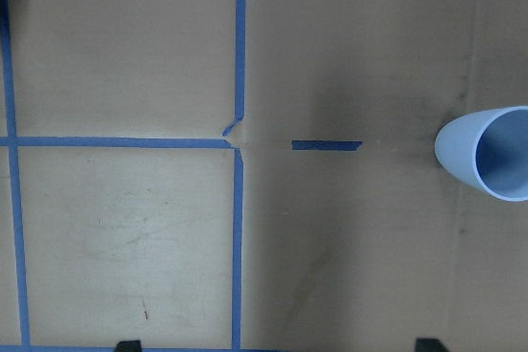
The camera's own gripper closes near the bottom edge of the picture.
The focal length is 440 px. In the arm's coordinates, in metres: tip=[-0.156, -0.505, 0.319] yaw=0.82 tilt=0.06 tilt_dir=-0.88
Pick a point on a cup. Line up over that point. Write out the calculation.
Cup: at (497, 150)
Going straight down, the gripper lands at: (260, 188)
Offset right in the image ~ 0.241 m
Offset up in the image ~ 0.040 m
Image right, in the arm's axes = (cos(yaw), sin(yaw)) = (cos(0.82), sin(0.82)) = (0.682, 0.731)
Image up, in the arm's axes = (-sin(yaw), cos(yaw)) = (-0.731, 0.682)
Move = offset right * image right + offset up * image up = 0.241 * (0.682, 0.731) + 0.040 * (-0.731, 0.682) = (0.135, 0.203) m
Target = tip + move = (-0.156, -0.505) + (0.135, 0.203) = (-0.021, -0.302) m
Distance to move = sqrt(0.135**2 + 0.203**2) = 0.244 m
Lined up already (within 0.02 m)? 0.244 >= 0.02, so no
